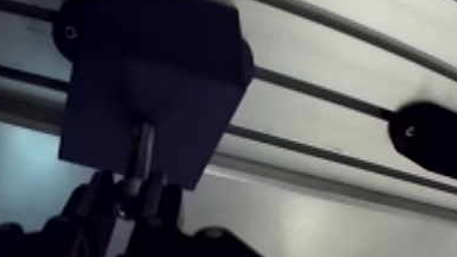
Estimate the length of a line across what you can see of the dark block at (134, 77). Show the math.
Real size ≈ 7.3 cm
Endpoints: (74, 64), (239, 102)
Apparent size = sqrt((239 - 74)^2 + (102 - 64)^2) = 169 px
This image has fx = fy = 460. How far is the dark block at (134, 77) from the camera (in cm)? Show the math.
Distance = focal length * real size / apparent size = 460 * 7.3 / 169 = 19.9 cm
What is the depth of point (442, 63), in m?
0.273
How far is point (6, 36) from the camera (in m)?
0.251
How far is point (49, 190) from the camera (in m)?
0.338
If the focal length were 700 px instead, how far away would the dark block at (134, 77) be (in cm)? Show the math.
Distance = focal length * real size / apparent size = 700 * 7.3 / 169 = 30.2 cm
